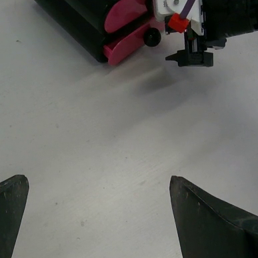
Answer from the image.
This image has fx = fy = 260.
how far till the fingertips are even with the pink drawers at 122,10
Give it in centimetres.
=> 30.2
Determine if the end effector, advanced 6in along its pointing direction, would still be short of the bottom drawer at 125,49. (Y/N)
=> Y
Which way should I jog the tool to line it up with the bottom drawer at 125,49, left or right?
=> right
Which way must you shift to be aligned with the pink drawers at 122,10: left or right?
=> right
